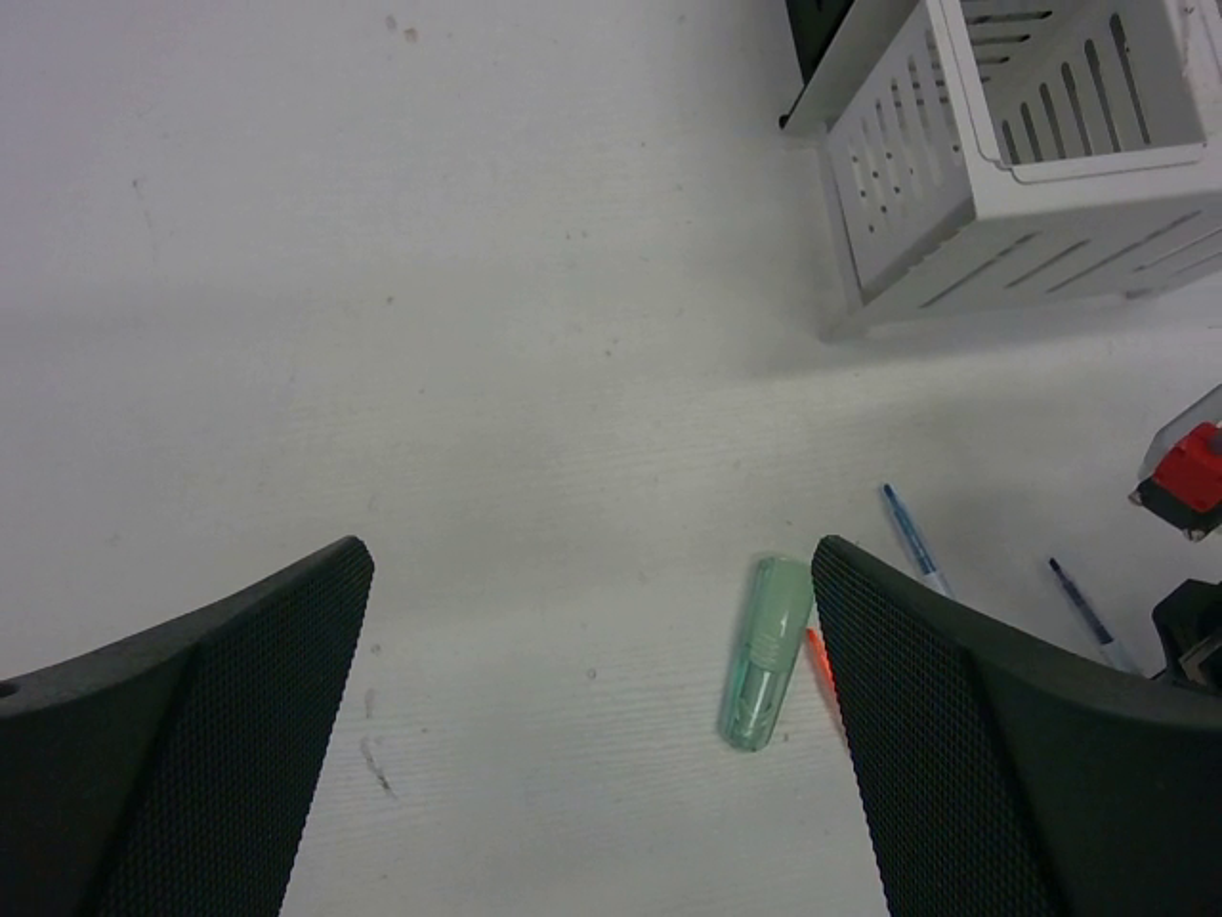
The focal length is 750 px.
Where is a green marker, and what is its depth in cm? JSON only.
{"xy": [783, 593], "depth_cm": 32.8}
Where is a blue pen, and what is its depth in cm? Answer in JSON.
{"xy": [923, 558], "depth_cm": 34.5}
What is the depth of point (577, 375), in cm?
34.2
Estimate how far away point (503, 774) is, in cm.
31.6
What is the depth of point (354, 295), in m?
0.34
